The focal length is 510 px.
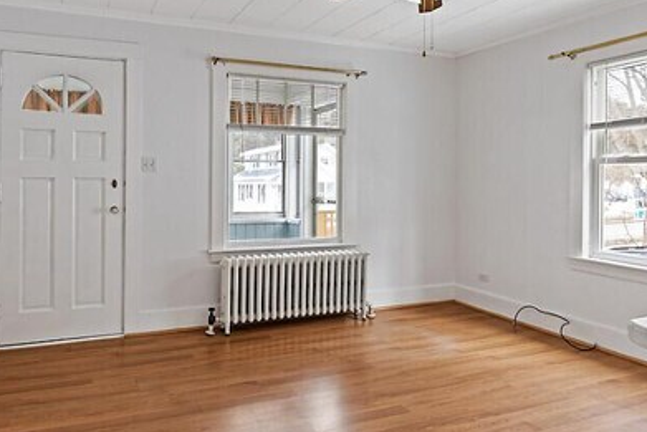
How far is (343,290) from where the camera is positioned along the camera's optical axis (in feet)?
15.2

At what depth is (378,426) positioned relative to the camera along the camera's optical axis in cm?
271

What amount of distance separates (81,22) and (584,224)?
4198 millimetres

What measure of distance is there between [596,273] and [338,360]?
209cm

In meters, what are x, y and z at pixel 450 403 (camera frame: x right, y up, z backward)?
(0.71, -1.05, -3.03)

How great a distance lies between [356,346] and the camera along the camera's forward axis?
3952 mm

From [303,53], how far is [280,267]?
192 centimetres

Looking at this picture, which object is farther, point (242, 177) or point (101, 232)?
point (242, 177)

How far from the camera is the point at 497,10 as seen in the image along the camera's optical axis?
3.91m

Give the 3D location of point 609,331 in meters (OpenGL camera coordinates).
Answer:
(2.09, -0.84, -3.99)

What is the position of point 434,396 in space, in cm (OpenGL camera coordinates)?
(63, -104, -311)

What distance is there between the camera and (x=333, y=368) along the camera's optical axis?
11.5 feet

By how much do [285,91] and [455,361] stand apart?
264 centimetres

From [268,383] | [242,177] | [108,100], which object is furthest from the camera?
[242,177]

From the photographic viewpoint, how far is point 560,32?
4237 millimetres

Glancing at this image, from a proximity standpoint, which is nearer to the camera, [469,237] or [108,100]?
[108,100]

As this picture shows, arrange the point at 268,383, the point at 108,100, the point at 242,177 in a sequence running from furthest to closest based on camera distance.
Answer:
the point at 242,177 > the point at 108,100 > the point at 268,383

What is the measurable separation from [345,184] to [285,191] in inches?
22.5

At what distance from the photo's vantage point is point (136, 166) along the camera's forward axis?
3.93 m

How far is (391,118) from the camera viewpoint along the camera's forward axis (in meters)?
5.03

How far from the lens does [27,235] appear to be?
3.63m

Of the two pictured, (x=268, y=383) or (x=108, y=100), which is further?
(x=108, y=100)

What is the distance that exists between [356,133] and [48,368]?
3.18 m
